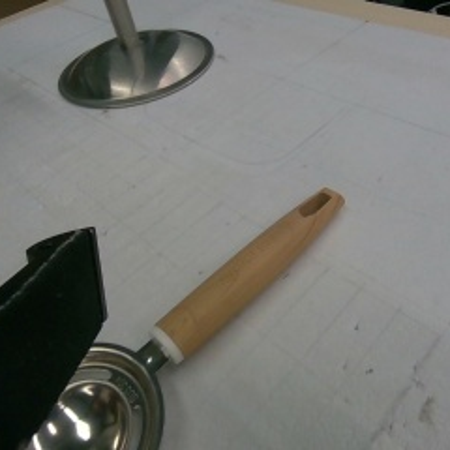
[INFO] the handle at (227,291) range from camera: 18.1 centimetres
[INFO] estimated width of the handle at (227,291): 2.0 centimetres
